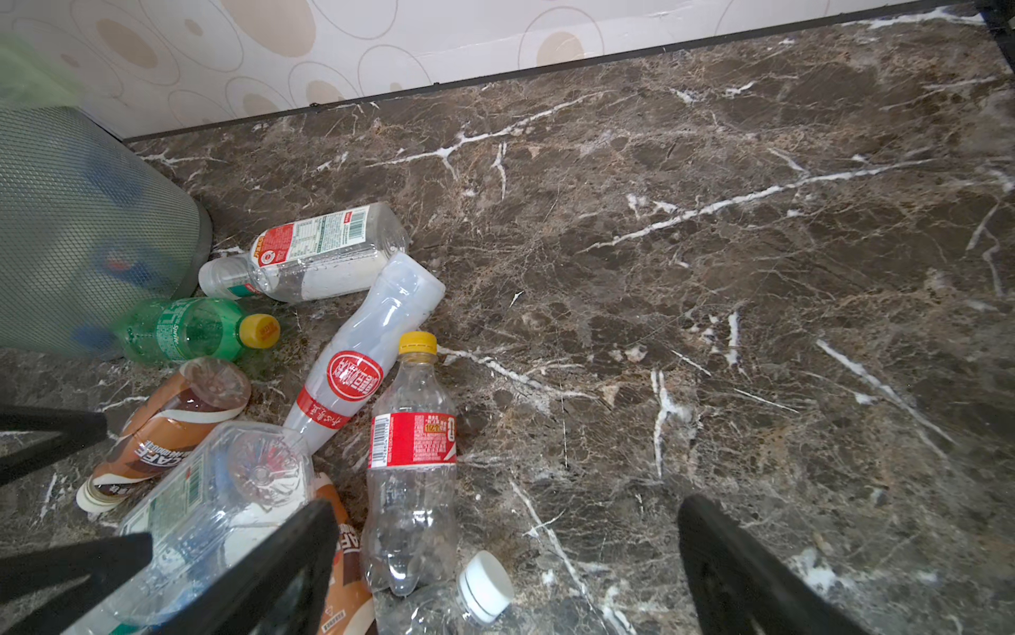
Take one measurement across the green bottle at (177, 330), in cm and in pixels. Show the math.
True size ≈ 15.9 cm
Edges: (116, 334), (279, 326)
Size in the image = √((279 - 116)² + (334 - 326)²) = 163 px
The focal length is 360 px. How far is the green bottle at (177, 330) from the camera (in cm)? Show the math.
Distance from the camera = focal length × true size / size in the image = 360 × 15.9 / 163 = 35.1 cm
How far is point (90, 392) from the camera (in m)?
0.40
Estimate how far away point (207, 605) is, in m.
0.06
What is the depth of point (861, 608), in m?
0.20
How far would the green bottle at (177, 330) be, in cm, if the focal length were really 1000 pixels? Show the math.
Distance from the camera = focal length × true size / size in the image = 1000 × 15.9 / 163 = 97.5 cm
